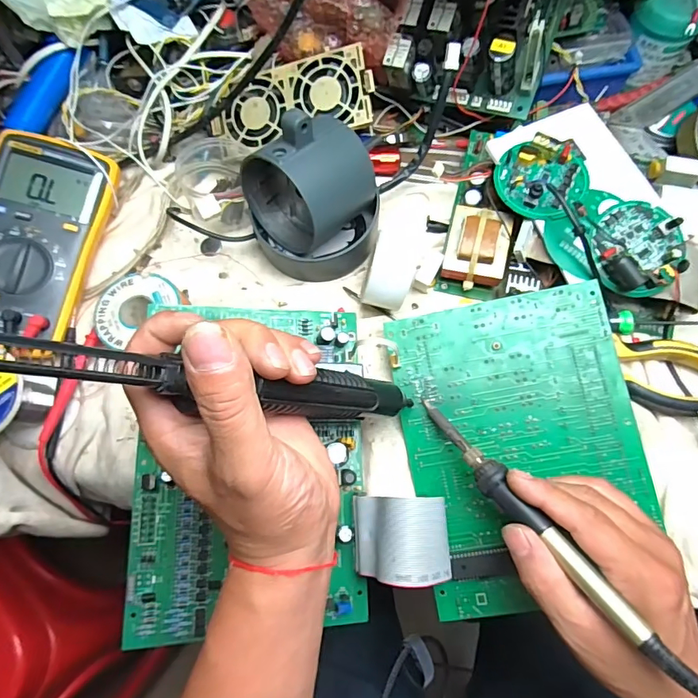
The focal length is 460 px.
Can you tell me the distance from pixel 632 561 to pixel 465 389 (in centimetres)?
14.3

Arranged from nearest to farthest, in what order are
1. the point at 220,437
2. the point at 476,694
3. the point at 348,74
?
1. the point at 220,437
2. the point at 348,74
3. the point at 476,694

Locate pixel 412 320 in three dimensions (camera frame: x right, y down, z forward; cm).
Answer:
(4.9, -2.2, 35.5)

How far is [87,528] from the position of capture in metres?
0.41

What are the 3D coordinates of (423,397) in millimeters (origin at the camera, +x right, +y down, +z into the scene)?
(56, 37, 345)

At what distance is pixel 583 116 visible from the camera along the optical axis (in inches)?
14.88

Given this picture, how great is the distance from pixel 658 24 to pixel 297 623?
20.95 inches

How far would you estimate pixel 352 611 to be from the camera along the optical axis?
0.32 m

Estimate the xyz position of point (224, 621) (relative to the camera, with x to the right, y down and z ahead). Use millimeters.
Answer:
(-59, 129, 217)

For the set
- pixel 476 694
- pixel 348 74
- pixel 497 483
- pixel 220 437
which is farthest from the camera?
pixel 476 694

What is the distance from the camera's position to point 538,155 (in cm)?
35.8

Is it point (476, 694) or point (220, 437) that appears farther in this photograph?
point (476, 694)

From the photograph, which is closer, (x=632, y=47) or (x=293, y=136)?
(x=293, y=136)

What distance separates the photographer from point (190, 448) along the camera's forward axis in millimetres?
205

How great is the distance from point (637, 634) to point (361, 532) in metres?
0.16

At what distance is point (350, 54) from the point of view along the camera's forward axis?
38.3cm

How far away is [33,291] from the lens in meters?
0.36

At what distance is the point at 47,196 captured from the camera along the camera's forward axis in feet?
1.23

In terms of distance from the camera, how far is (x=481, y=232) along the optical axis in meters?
0.36

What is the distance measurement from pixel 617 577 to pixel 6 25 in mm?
679

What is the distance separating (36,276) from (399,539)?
337 millimetres

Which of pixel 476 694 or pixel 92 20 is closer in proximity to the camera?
pixel 92 20

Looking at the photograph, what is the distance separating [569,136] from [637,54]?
12.1cm
